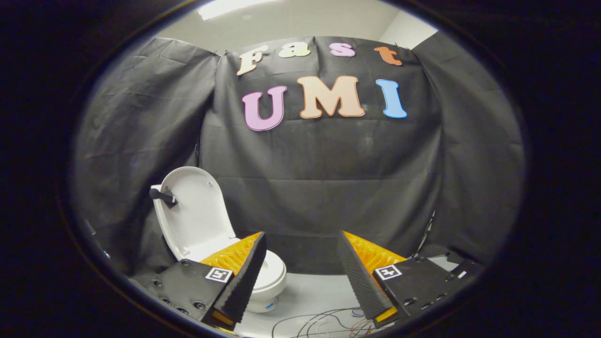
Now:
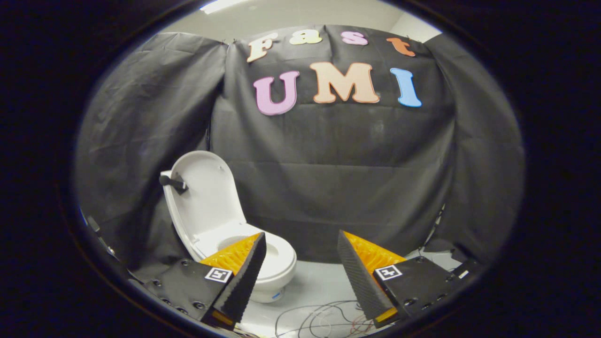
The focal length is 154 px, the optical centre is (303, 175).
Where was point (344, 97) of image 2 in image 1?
[330, 112]
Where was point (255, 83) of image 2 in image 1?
[244, 98]
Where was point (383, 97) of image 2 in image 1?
[369, 110]
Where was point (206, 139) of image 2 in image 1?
[196, 154]
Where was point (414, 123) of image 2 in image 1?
[400, 134]
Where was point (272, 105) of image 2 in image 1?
[260, 121]
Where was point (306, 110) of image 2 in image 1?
[293, 126]
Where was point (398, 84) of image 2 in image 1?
[384, 95]
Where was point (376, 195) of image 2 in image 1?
[364, 207]
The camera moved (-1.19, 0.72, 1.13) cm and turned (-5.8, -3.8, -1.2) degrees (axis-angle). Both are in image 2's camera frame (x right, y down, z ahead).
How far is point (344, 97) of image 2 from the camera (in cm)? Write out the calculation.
In image 1: (330, 112)
Lens distortion: too large to triangulate
Depth ~ 65.1 cm
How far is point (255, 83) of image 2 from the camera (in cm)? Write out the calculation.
In image 1: (244, 98)
Lens distortion: too large to triangulate
Depth ~ 75.8 cm
